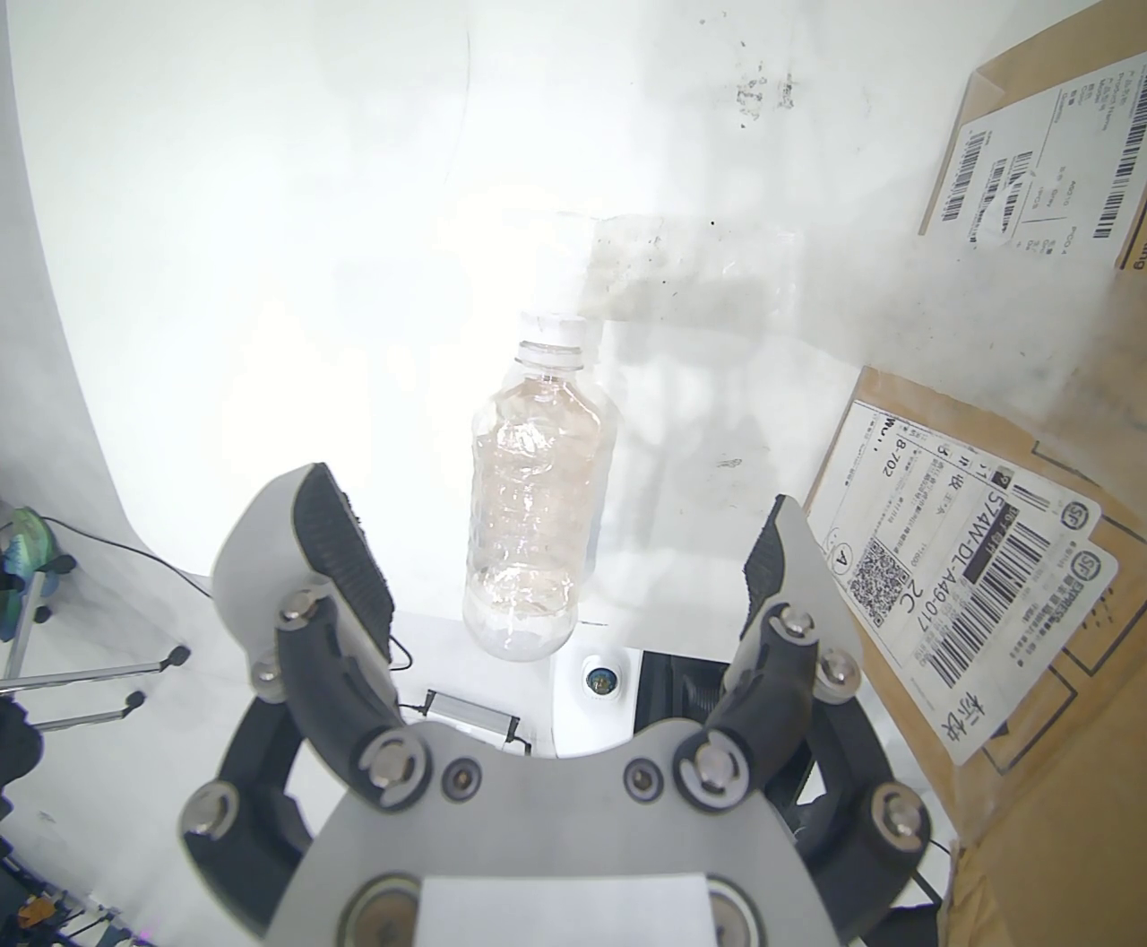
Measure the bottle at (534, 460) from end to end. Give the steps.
Real span ≈ 17.3 cm
Edge pixels: (524, 660), (543, 315)
Span in the image = sqrt((543 - 524)^2 + (660 - 315)^2) = 346 px
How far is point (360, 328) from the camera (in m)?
0.231
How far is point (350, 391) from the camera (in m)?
0.247
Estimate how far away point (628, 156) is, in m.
0.184
